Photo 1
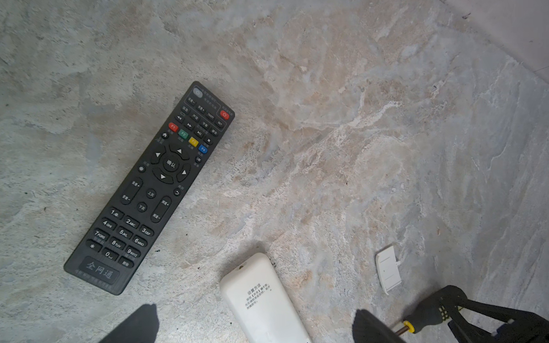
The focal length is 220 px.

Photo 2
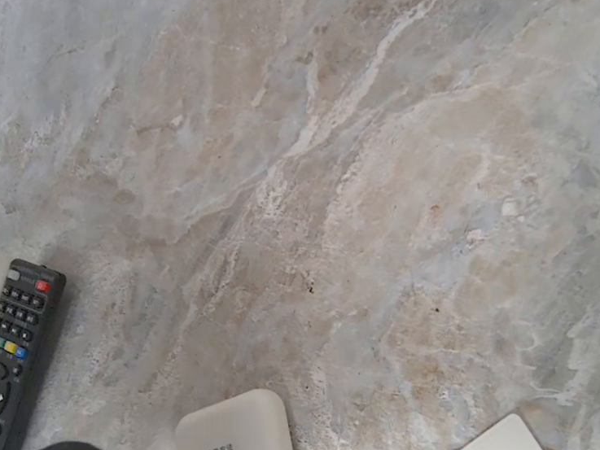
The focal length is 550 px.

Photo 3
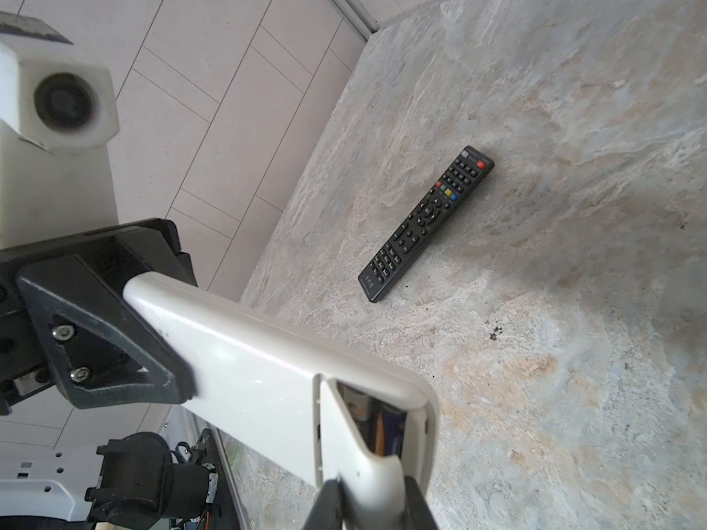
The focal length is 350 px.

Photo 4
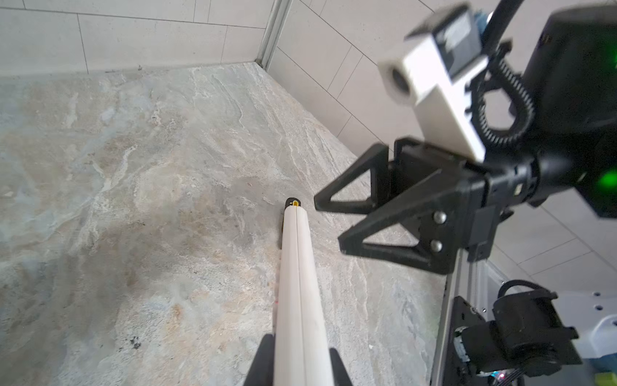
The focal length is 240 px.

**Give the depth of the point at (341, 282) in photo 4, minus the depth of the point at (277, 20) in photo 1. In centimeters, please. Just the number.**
14.7

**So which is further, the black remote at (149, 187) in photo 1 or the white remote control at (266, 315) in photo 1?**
white remote control

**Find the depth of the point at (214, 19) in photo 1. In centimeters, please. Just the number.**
22.1

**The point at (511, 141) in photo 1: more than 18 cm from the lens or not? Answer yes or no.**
yes

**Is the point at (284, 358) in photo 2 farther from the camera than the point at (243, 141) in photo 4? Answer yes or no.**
no

